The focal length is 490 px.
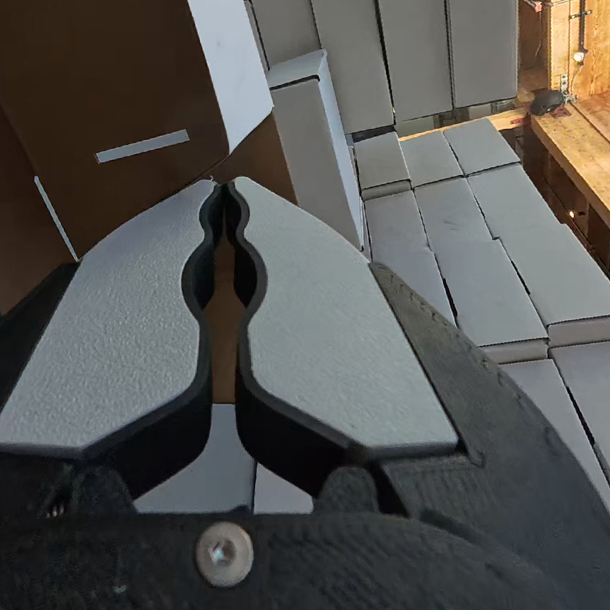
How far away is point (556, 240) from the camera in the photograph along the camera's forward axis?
44.3cm

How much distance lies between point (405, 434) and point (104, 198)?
141mm

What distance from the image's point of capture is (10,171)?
16.6 cm

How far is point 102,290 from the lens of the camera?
0.277 feet

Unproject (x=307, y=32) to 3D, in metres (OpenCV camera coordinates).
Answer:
(0.001, -0.255, 0.423)

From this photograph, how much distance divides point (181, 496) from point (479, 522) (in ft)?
0.791

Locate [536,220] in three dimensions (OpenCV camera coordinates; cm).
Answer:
(19.7, -8.1, 46.7)

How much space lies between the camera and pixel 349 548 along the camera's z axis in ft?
0.188

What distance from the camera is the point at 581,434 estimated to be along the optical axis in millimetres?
355

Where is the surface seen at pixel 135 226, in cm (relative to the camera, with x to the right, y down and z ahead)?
(-3.7, -1.7, 10.0)

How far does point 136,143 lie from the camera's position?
14.8 cm

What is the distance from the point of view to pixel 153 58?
124 mm

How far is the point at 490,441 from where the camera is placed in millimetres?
74

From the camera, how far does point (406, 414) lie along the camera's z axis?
2.96 inches
